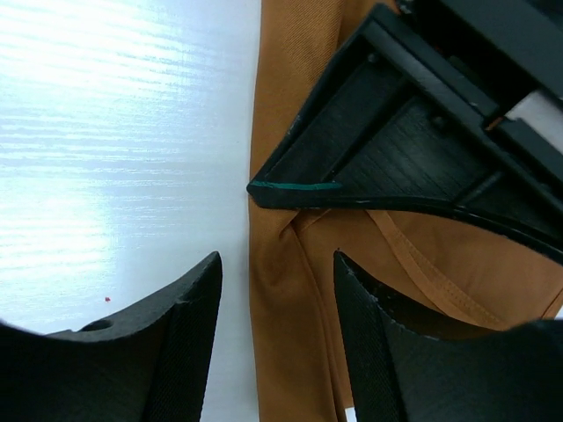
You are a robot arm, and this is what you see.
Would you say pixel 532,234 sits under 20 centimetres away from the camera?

yes

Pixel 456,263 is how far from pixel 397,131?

12.9 centimetres

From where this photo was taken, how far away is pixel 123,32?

13.9 centimetres

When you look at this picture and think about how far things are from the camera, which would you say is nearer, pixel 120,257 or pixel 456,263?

pixel 120,257

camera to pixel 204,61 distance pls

15.1 centimetres

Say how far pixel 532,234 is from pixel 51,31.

17.8 centimetres

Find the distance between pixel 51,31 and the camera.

13.0 centimetres

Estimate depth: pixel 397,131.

11.7 centimetres

